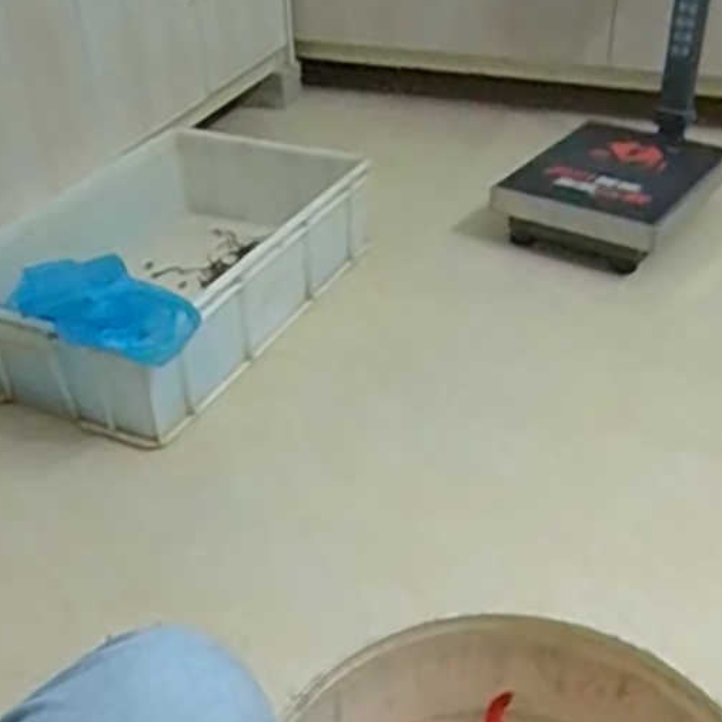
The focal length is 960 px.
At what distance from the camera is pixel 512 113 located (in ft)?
7.541

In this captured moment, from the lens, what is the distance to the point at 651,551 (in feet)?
3.628

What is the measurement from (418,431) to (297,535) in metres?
0.220

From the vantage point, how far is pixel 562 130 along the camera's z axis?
2.112 m

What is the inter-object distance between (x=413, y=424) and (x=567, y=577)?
0.340 m

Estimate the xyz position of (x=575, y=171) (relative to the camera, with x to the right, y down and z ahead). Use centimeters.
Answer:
(39.9, -35.1, 179.9)

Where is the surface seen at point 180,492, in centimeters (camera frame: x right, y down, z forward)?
(-24.9, 18.2, 132.6)

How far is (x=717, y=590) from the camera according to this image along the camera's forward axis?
3.543 feet

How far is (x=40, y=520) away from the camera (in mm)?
1344

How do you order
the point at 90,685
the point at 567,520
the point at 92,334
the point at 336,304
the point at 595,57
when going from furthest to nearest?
1. the point at 595,57
2. the point at 336,304
3. the point at 92,334
4. the point at 567,520
5. the point at 90,685

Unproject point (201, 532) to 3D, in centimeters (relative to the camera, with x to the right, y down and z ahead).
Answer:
(-20.9, 22.6, 126.1)

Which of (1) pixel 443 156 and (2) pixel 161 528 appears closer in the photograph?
(2) pixel 161 528

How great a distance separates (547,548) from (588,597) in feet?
0.232

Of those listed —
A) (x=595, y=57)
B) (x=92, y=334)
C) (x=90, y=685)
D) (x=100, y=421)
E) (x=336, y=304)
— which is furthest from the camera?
(x=595, y=57)

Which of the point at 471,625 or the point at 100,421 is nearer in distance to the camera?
the point at 471,625

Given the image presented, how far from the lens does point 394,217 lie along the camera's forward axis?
179.3cm

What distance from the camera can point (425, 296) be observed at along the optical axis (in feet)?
5.817

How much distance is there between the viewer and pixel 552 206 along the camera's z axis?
1.692 meters

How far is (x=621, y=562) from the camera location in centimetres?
108.6

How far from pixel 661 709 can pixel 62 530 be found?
93.7 cm

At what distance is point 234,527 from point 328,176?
29.82 inches

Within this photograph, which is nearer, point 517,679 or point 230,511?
point 517,679

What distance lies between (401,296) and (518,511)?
732 mm
